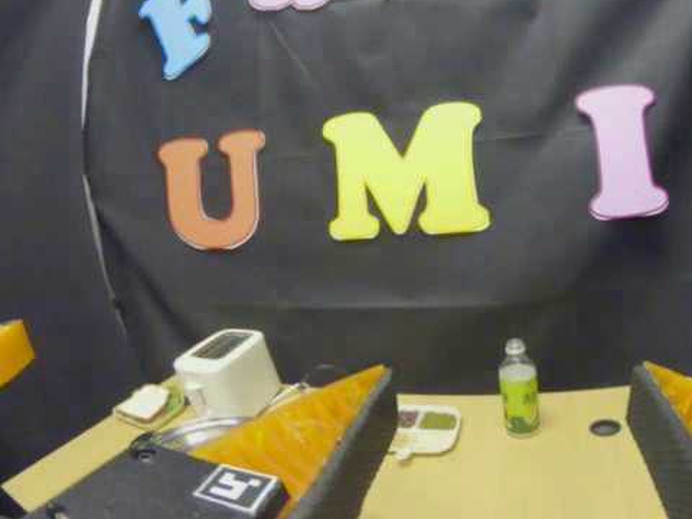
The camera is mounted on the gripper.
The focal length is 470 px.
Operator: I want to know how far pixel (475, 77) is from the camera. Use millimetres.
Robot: 869 millimetres
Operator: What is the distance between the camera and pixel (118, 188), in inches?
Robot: 47.3 inches
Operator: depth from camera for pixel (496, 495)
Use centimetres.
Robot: 57.1 centimetres
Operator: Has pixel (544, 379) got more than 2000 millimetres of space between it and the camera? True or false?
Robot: false
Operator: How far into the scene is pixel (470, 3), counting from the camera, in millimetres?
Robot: 834 millimetres
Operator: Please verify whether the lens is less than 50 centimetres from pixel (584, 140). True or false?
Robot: false
